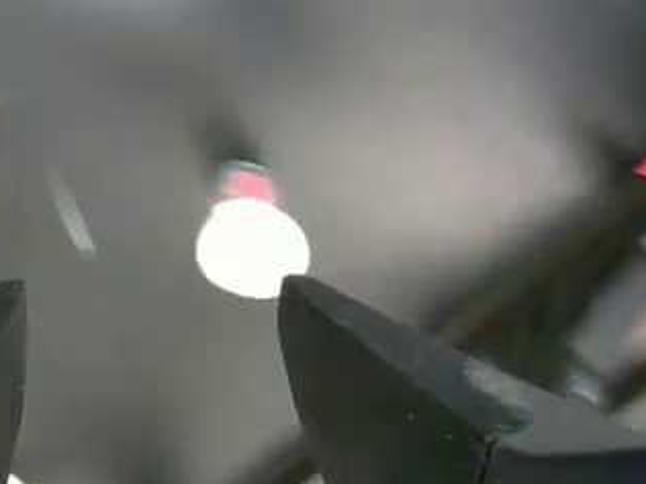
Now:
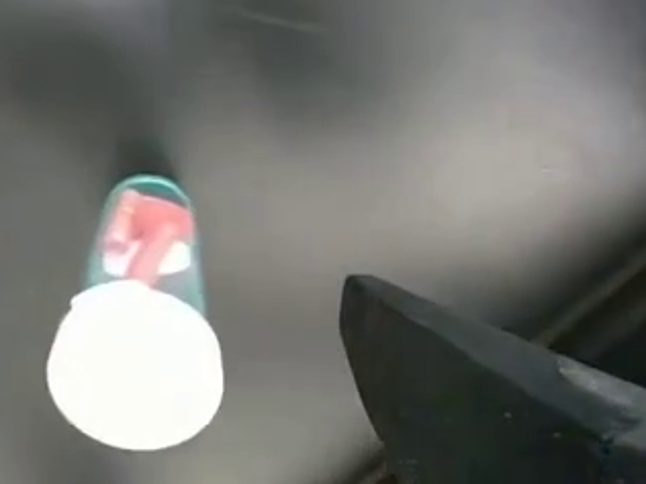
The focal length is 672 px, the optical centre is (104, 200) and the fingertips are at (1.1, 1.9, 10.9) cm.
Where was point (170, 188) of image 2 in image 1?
[255, 168]
